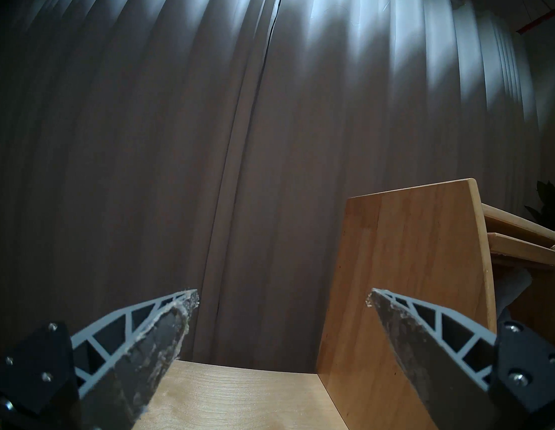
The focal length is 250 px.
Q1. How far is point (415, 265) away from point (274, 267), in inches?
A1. ~31.7 inches

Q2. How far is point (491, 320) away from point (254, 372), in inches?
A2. ~16.9 inches

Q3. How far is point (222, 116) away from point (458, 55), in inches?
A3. ~59.7 inches

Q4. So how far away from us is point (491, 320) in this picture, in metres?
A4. ~0.177 metres

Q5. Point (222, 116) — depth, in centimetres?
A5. ~103.5 centimetres

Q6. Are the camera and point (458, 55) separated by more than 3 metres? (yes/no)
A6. No

